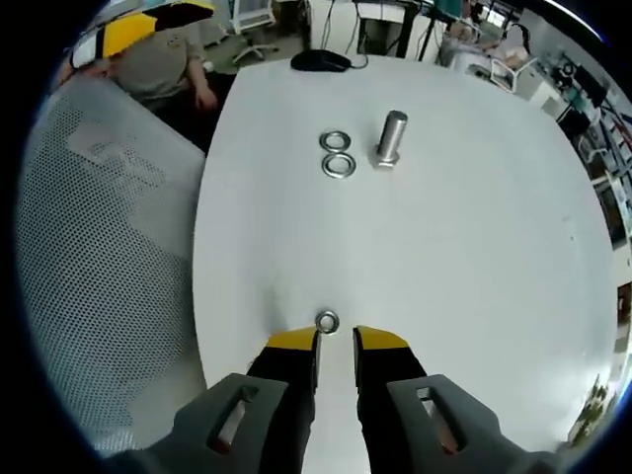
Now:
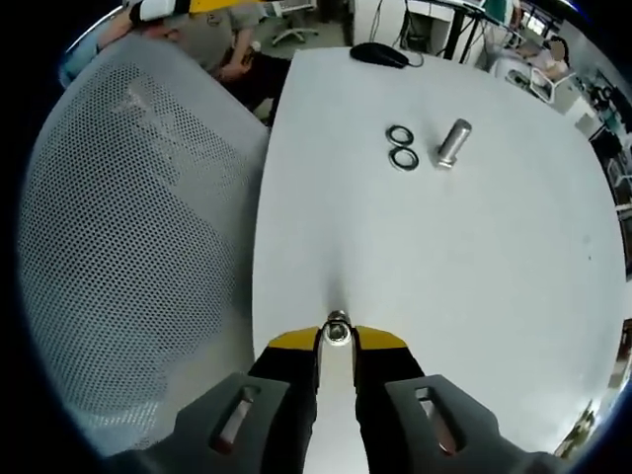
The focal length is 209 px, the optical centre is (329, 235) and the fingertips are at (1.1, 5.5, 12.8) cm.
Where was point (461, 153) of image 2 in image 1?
[406, 149]
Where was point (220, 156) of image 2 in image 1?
[155, 184]
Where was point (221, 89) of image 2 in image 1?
[151, 116]
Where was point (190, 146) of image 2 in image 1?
[125, 177]
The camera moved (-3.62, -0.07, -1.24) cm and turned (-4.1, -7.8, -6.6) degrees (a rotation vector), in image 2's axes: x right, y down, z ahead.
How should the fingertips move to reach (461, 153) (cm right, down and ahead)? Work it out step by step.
In image 1: (406, 149)
Lens distortion: too large to triangulate
Depth ≈ 21.5 cm
Right of the camera ≈ 17.0 cm
Down from the camera ≈ -10.6 cm
From the fingertips = (right, down, depth) - fingertips = (17.0, -10.6, 21.5) - (1.1, 5.5, 12.8) = (15.9, -16.1, 8.7) cm
Between the fingers? no
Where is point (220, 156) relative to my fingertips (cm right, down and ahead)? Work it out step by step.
In image 1: (155, 184)
Lens distortion: too large to triangulate
Depth ≈ 18.5 cm
Right of the camera ≈ -11.4 cm
Down from the camera ≈ -8.2 cm
From the fingertips = (right, down, depth) - fingertips = (-11.4, -8.2, 18.5) - (1.1, 5.5, 12.8) = (-12.5, -13.7, 5.7) cm
Between the fingers? no
